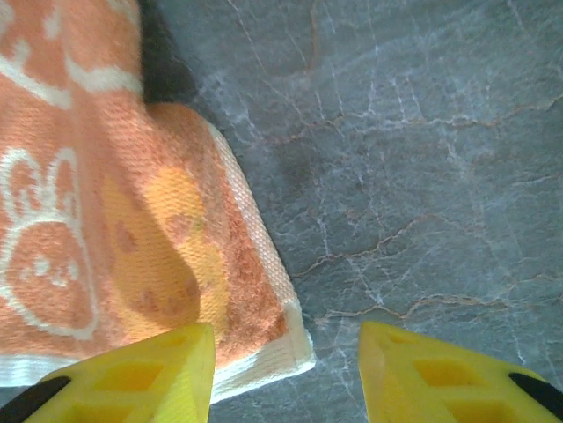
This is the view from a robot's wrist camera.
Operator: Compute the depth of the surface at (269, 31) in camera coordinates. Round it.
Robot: 10 centimeters
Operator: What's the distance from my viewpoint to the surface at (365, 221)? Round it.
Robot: 11 centimeters
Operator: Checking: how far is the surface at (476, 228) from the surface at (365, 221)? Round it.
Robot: 3 centimeters
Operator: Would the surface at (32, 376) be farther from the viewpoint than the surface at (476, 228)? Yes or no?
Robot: yes
